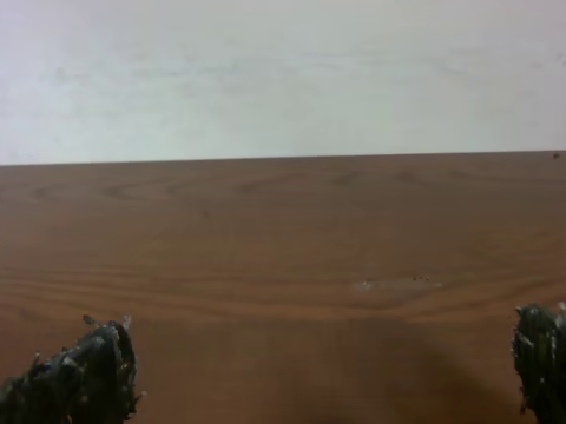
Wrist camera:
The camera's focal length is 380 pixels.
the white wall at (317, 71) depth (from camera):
544 mm.
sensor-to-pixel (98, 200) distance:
548 mm.
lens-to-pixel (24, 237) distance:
483 mm.
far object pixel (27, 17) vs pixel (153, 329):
Pixel (27, 17).
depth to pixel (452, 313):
311 mm.
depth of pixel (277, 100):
572 mm.
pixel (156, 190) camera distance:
562 mm.
